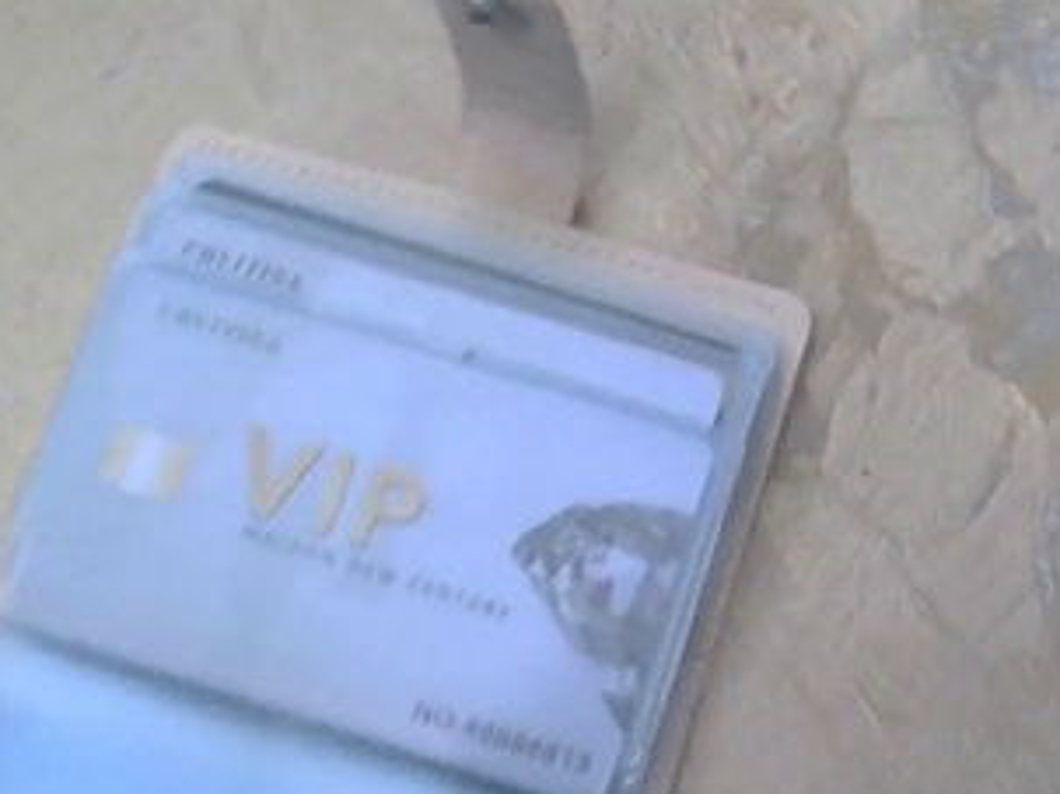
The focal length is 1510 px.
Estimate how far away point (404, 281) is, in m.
0.216
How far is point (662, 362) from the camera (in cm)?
21.5
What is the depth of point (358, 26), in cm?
24.6
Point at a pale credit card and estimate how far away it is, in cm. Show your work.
Position in the image: (365, 526)
Edge pixels: (61, 403), (688, 601)
Size in the image = √((688 - 61)² + (601 - 403)²) = 658 px
True size ≈ 9.2 cm
Distance from the camera = focal length × true size / size in the image = 1510 × 9.2 / 658 = 21.1 cm
